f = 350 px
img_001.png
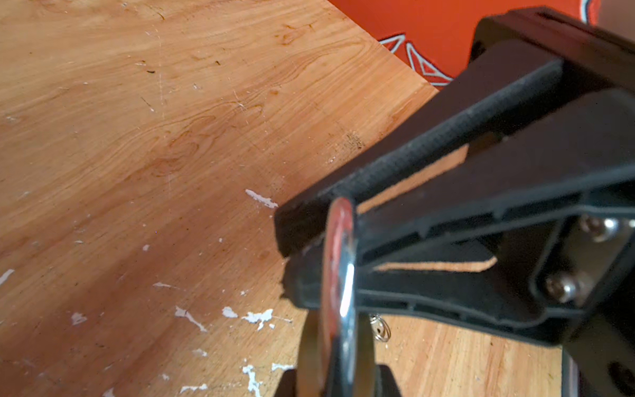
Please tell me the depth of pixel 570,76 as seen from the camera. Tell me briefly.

The distance from the camera to pixel 570,76 is 8.1 centimetres.

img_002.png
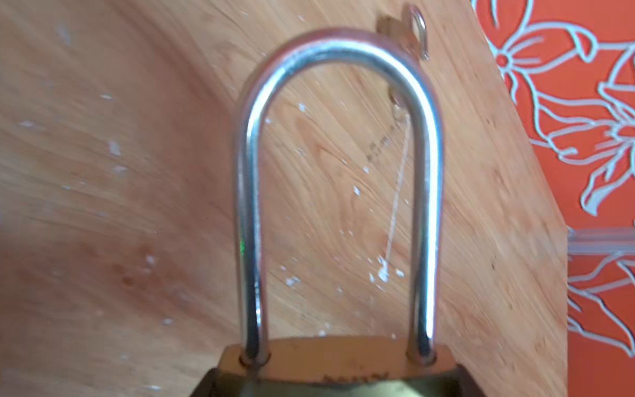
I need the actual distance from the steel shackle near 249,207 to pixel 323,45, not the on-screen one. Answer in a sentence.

The direct distance between the steel shackle near 249,207 and pixel 323,45 works out to 3.5 centimetres.

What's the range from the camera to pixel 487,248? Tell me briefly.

By my estimate, pixel 487,248 is 39.1 centimetres from the camera.

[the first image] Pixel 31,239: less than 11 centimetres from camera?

no

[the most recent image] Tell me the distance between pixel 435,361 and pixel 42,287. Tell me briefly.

Going straight from pixel 435,361 to pixel 42,287 covers 12.1 centimetres.

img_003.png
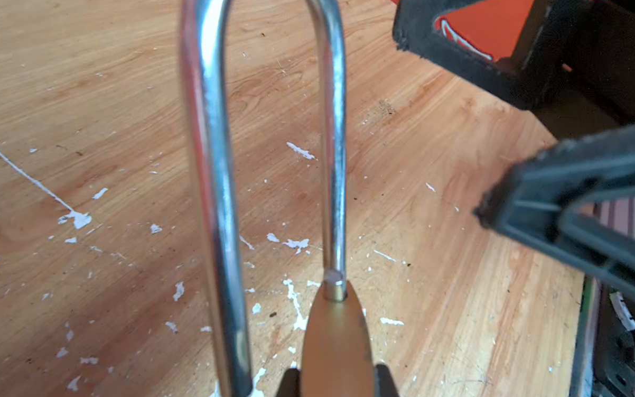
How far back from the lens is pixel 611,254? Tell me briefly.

The range from the camera to pixel 611,254 is 7.4 centimetres.

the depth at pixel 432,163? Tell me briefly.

Pixel 432,163 lies at roughly 38.5 centimetres from the camera.

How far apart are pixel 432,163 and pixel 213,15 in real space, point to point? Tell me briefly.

The 3D distance between pixel 432,163 and pixel 213,15 comes to 36.4 centimetres.

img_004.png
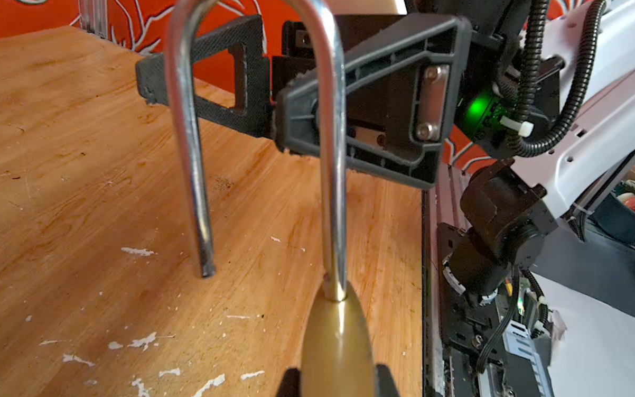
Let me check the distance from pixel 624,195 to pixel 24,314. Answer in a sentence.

The real-world distance between pixel 624,195 and pixel 24,314 is approximately 91.7 centimetres.

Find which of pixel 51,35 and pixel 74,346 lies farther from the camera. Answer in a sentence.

Comparing how far pixel 51,35 and pixel 74,346 are from the camera, the farther is pixel 51,35.

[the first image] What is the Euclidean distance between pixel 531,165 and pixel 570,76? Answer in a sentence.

A straight line from pixel 531,165 to pixel 570,76 would be 3.0 centimetres long.

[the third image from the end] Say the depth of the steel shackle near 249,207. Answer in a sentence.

The z-distance from the camera to the steel shackle near 249,207 is 7.8 centimetres.

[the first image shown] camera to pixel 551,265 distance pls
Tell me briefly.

The camera sees pixel 551,265 at a depth of 9.1 centimetres.

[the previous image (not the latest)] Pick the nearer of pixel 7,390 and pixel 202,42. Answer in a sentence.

The nearer to the camera, of pixel 7,390 and pixel 202,42, is pixel 202,42.

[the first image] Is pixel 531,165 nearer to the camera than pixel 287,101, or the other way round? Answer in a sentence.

Weighing pixel 287,101 against pixel 531,165 for camera distance, the nearer is pixel 531,165.

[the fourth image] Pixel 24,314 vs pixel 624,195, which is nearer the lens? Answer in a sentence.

Weighing pixel 24,314 against pixel 624,195 for camera distance, the nearer is pixel 24,314.

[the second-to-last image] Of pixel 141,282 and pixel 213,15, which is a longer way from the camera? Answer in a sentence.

Seen from the camera, of pixel 141,282 and pixel 213,15 the further one is pixel 141,282.

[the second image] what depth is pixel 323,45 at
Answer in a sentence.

The estimated depth of pixel 323,45 from the camera is 7.0 centimetres.

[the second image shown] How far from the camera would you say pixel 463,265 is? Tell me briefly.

The distance from the camera to pixel 463,265 is 34.3 centimetres.

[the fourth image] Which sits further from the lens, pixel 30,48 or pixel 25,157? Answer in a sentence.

Given pixel 25,157 and pixel 30,48, the farther one from the lens is pixel 30,48.

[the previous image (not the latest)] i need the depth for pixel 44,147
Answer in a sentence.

From where the picture was taken, pixel 44,147 is about 25.1 centimetres away.

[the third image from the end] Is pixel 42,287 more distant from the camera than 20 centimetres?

no

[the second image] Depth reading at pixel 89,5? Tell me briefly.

In camera coordinates, pixel 89,5 has a depth of 13.4 centimetres.

